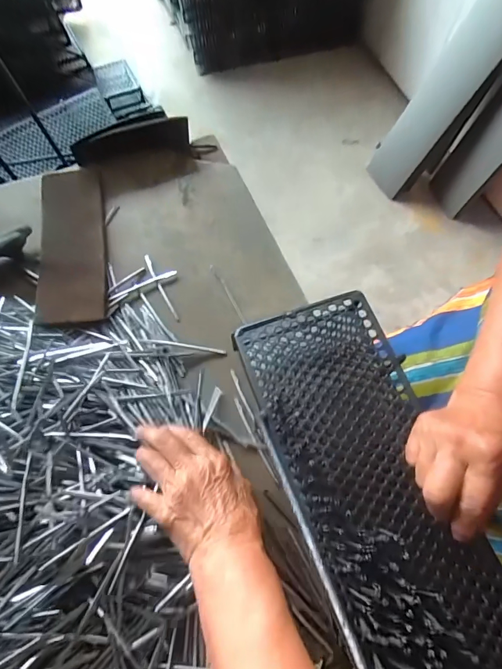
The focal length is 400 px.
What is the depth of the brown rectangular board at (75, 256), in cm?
53.1
